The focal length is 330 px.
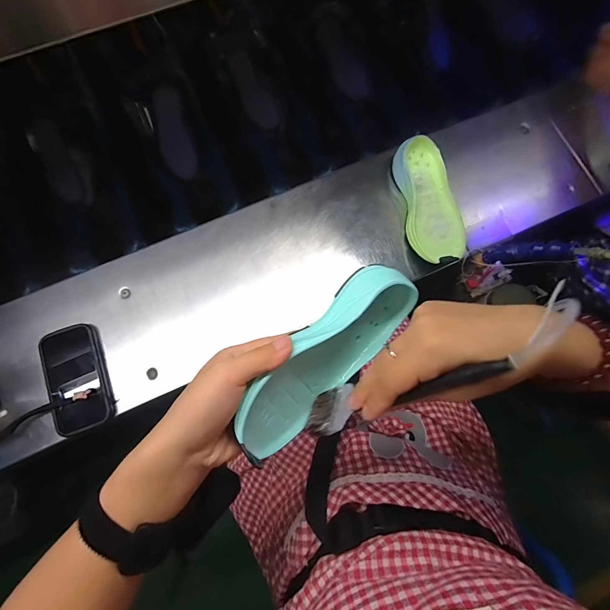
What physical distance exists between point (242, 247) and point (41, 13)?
1.968ft

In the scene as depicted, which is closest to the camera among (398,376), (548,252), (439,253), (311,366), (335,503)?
(398,376)

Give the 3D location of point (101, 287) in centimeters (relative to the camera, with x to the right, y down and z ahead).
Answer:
(-33.0, -2.8, 53.0)

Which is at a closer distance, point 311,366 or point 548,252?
point 311,366

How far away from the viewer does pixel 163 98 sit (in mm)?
610

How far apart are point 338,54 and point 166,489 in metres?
0.778

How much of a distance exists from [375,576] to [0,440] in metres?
0.534

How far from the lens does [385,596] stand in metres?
0.225

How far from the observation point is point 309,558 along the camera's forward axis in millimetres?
337

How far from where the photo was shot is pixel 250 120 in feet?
2.093

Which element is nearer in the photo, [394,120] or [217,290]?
[217,290]

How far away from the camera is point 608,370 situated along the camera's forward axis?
201 mm

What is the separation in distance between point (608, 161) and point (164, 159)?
83.9cm

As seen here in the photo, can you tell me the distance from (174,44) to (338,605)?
0.960 metres

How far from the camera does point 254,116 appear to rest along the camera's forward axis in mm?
640

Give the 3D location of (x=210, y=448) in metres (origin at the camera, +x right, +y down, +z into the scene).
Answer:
(-0.064, 0.097, 0.221)

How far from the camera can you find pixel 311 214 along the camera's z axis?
22.22 inches

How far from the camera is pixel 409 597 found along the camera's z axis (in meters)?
0.219

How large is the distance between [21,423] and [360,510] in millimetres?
497

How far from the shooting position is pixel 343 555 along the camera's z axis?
0.308m

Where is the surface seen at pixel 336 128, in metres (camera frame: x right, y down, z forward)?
(0.071, -0.399, 0.738)

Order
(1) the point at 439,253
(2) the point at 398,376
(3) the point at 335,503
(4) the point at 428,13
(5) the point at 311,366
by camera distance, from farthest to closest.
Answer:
(4) the point at 428,13 → (1) the point at 439,253 → (3) the point at 335,503 → (5) the point at 311,366 → (2) the point at 398,376

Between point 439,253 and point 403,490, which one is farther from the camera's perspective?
point 439,253
